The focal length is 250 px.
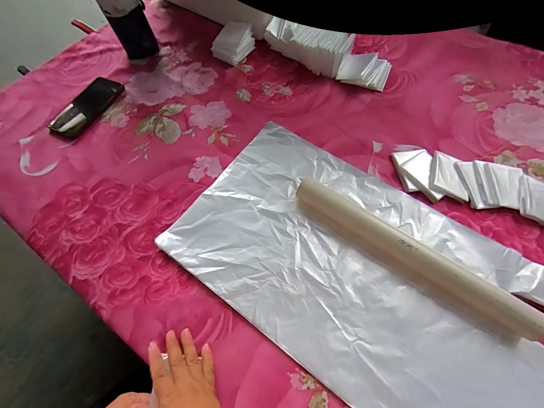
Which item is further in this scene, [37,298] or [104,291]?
[37,298]

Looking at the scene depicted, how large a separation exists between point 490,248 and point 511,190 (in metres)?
0.114

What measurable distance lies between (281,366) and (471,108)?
582 millimetres

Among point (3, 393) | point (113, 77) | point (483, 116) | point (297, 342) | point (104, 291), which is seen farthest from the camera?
point (3, 393)

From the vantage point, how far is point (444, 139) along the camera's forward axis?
1.551 ft

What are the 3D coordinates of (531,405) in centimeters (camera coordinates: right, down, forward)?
(30.4, 23.6, 29.4)

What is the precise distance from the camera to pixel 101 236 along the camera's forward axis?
1.371 feet

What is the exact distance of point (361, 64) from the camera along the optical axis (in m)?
0.529

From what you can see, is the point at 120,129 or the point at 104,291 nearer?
the point at 104,291

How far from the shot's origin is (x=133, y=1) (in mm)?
510

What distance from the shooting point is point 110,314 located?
37.4 cm

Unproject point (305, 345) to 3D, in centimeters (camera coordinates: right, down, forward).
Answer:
(4.4, 18.9, 33.5)

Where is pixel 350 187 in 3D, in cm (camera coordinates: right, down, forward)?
(13.5, -2.8, 43.3)

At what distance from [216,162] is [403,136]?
1.184 feet

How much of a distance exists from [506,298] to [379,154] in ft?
0.912

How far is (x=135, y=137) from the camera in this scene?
19.68 inches

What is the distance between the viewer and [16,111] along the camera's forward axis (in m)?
0.528

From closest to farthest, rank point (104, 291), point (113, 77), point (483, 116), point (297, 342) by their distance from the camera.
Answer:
point (297, 342)
point (104, 291)
point (483, 116)
point (113, 77)

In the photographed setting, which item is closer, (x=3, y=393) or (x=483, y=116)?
(x=483, y=116)

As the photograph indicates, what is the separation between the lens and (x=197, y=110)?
20.69 inches

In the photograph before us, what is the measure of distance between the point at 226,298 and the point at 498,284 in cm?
38.8

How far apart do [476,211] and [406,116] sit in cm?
21.6

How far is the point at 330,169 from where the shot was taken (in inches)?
17.58
